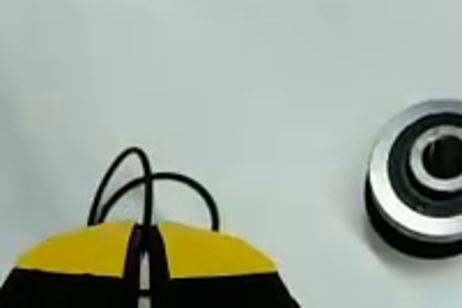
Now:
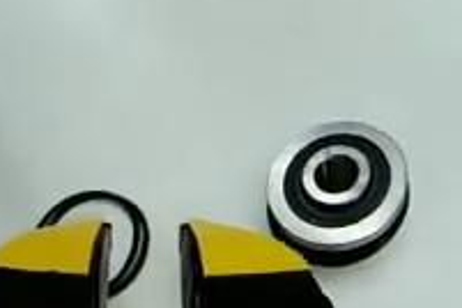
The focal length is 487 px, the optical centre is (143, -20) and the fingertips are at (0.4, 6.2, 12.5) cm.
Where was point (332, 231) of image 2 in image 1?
[440, 220]
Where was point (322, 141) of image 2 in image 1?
[428, 120]
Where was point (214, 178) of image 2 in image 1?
[295, 159]
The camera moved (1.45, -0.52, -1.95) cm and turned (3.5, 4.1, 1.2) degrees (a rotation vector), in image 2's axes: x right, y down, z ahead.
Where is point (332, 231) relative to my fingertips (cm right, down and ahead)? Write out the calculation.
Same point in image 1: (440, 220)
Lens distortion: too large to triangulate
Depth ≈ 10.9 cm
Right of the camera ≈ 5.0 cm
Down from the camera ≈ 6.6 cm
From the fingertips = (right, down, depth) - fingertips = (5.0, 6.6, 10.9) - (0.4, 6.2, 12.5) = (4.6, 0.4, -1.6) cm
Is that point where the fingertips would close? maybe
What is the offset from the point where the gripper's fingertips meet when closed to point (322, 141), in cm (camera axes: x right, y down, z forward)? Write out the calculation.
Same point in image 1: (428, 120)
Lens distortion: too large to triangulate
Depth ≈ 13.1 cm
Right of the camera ≈ 5.3 cm
Down from the camera ≈ 4.7 cm
From the fingertips = (right, down, depth) - fingertips = (5.3, 4.7, 13.1) - (0.4, 6.2, 12.5) = (4.9, -1.5, 0.6) cm
Is that point where the fingertips would close? maybe
